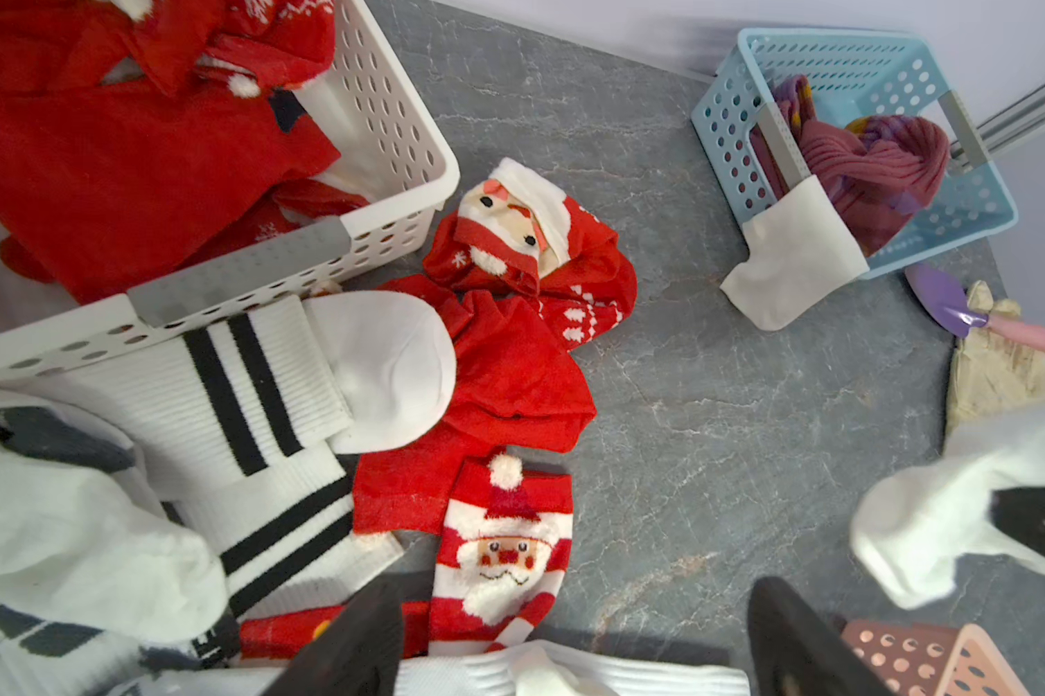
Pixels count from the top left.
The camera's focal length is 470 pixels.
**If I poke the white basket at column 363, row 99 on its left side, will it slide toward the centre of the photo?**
yes

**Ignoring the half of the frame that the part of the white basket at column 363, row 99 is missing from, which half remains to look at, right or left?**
left

